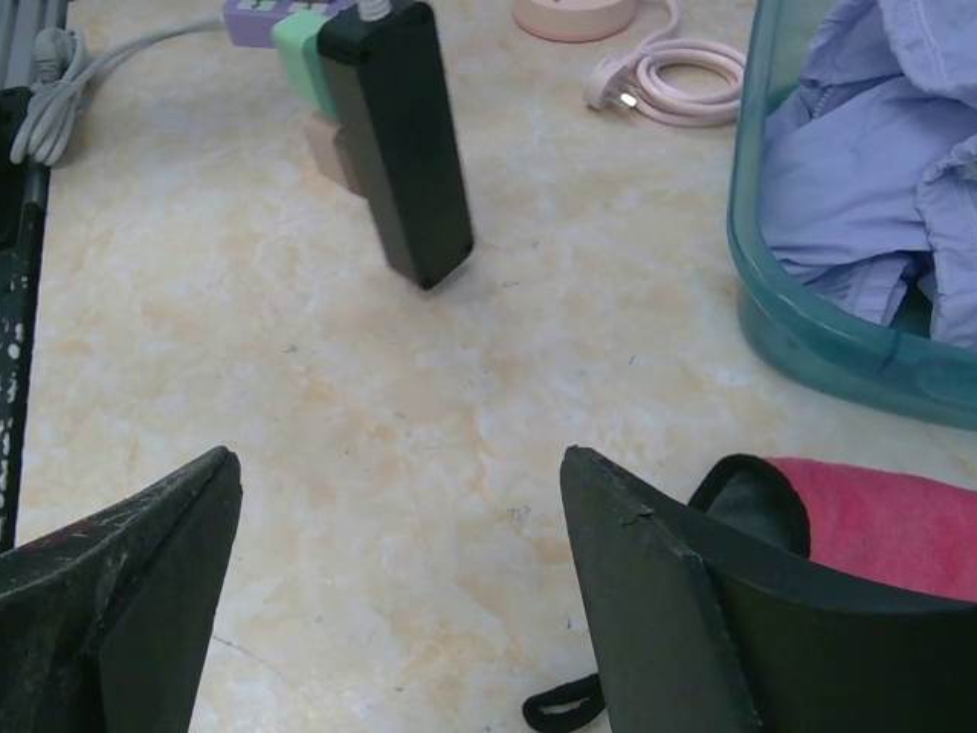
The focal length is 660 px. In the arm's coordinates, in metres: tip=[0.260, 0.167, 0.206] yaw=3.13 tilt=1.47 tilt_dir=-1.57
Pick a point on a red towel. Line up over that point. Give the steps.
Red towel: at (922, 535)
Spot straight below the gripper: (429, 649)
Error right in the image ≈ 0.227 m
Error up in the image ≈ 0.041 m
Image right, in the arm's axes = (cos(yaw), sin(yaw)) = (cos(3.13), sin(3.13)) = (-1.000, 0.012)
Image up, in the arm's axes = (-sin(yaw), cos(yaw)) = (-0.012, -1.000)
Move = error right · image right + error up · image up = 0.227 · (-1.000, 0.012) + 0.041 · (-0.012, -1.000) = (-0.227, -0.038) m
Goal = tip + move = (0.260, 0.167) + (-0.227, -0.038) = (0.033, 0.129) m
Distance to move = √((-0.227)² + (-0.038)²) = 0.230 m
Already lined up (within 0.02 m)? 0.230 ≥ 0.02, so no
